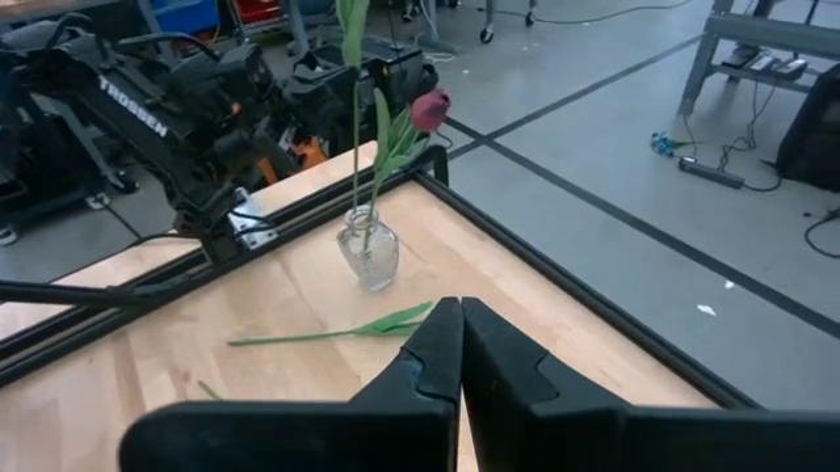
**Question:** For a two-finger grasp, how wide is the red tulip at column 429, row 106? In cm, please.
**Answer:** 3.3 cm

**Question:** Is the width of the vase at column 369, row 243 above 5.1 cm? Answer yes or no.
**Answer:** yes

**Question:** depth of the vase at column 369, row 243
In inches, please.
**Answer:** 23.0 in

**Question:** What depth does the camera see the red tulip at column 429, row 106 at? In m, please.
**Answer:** 0.407 m

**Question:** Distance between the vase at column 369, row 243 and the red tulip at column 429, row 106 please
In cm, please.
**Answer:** 23.6 cm

